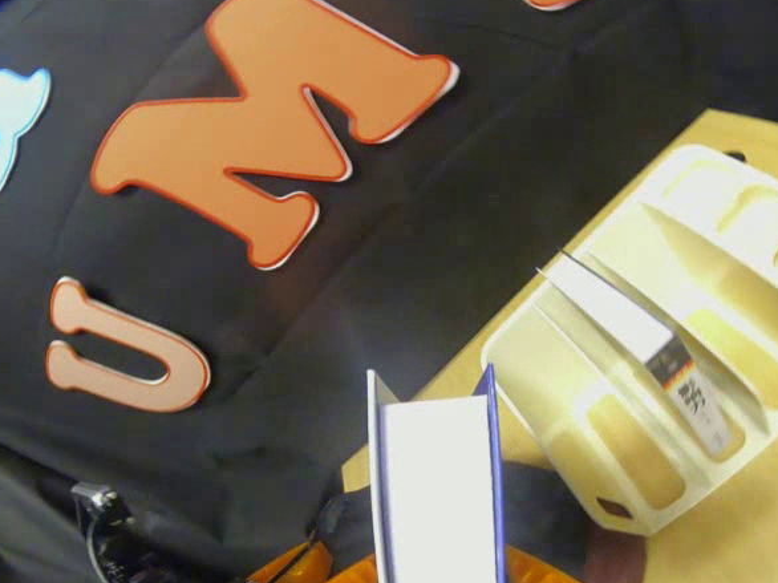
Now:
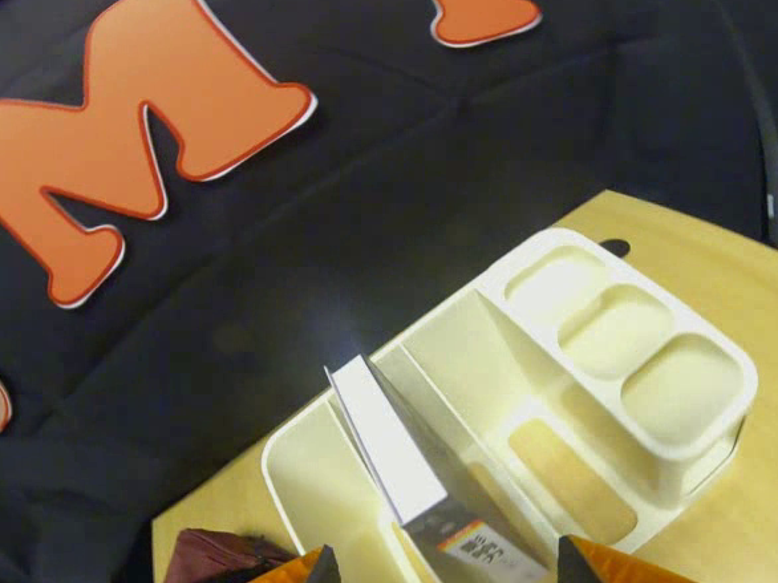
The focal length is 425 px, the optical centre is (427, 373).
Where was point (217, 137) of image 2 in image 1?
[381, 105]
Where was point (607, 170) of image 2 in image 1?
[704, 94]
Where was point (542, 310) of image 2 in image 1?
[694, 208]
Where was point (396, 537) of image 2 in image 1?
[592, 424]
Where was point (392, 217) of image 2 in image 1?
[542, 153]
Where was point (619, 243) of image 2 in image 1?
[736, 154]
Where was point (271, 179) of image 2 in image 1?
[435, 133]
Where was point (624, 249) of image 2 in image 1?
[742, 158]
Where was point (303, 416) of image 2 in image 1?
[521, 320]
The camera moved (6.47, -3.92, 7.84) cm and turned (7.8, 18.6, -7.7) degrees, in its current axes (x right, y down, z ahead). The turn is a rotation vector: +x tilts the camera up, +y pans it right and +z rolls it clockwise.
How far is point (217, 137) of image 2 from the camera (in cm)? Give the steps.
Same point in image 1: (381, 105)
Lens distortion: too large to triangulate
Estimated depth ≈ 30.8 cm
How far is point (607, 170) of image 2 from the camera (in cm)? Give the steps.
Same point in image 1: (704, 94)
Lens distortion: too large to triangulate
Estimated depth ≈ 56.5 cm
